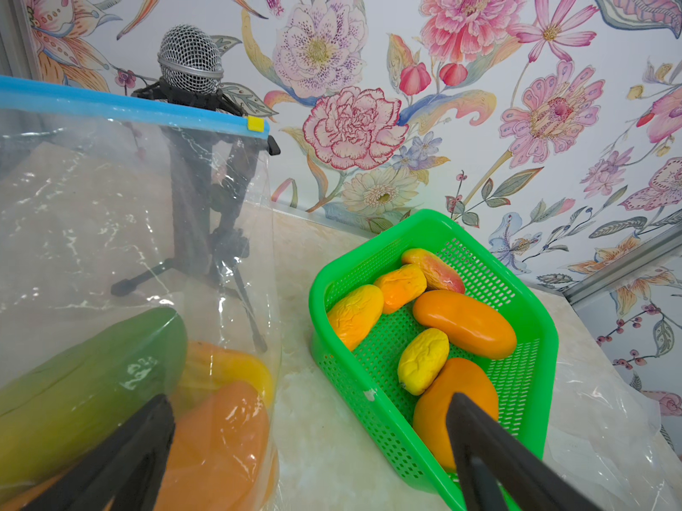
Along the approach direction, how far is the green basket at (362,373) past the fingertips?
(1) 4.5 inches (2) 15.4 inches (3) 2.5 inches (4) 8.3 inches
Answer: (1)
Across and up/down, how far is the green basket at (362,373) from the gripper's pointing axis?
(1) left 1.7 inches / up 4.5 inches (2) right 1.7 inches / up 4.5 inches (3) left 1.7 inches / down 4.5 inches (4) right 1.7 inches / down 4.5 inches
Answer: (4)
